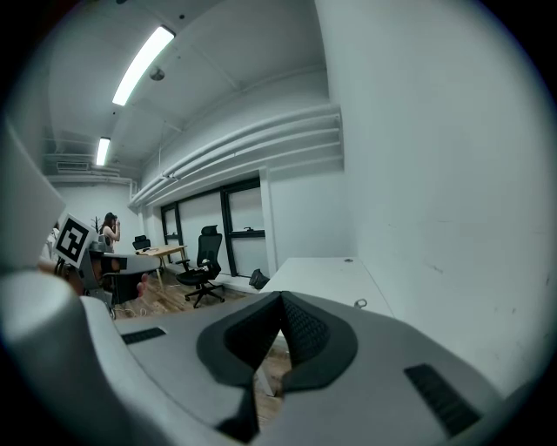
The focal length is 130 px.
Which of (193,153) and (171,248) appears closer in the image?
(193,153)

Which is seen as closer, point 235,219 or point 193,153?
point 193,153

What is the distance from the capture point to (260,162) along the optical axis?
1677mm

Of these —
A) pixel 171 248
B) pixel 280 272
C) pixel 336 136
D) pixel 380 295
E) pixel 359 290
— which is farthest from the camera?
pixel 171 248

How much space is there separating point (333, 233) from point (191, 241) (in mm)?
3056

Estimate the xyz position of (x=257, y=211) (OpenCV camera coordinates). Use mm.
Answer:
(-382, -246, 2126)

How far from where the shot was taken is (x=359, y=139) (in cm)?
63.6

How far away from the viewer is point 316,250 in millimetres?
1587

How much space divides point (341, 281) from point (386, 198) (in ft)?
1.60

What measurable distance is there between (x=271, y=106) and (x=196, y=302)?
293.7cm

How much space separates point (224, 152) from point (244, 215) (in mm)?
1078

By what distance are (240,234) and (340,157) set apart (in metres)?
1.91

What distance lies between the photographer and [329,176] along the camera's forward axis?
4.708 ft

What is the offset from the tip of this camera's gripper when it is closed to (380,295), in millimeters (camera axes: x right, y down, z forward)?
(457, 259, 362)

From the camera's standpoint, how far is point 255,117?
154.1cm

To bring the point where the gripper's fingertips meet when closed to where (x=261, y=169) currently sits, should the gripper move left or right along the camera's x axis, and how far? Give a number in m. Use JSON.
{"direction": "left", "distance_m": 0.248}

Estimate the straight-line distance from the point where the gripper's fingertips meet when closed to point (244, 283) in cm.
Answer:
228.9

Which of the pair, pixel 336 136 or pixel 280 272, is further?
pixel 336 136

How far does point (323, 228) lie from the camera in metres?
1.53

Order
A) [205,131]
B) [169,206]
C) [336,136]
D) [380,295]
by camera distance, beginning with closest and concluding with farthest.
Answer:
[380,295] < [336,136] < [205,131] < [169,206]

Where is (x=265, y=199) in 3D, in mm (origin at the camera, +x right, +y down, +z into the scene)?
(-192, -358, 1704)

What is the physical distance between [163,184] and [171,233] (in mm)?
1670

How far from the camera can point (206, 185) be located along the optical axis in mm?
2062

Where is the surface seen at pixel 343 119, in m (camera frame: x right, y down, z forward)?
(0.542, -0.920, 0.893)

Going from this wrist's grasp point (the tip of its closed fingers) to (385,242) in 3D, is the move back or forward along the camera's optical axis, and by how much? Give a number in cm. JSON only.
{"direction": "forward", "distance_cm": 36.7}

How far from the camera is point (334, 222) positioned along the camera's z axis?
1476 millimetres

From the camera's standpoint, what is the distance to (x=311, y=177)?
1.51 metres
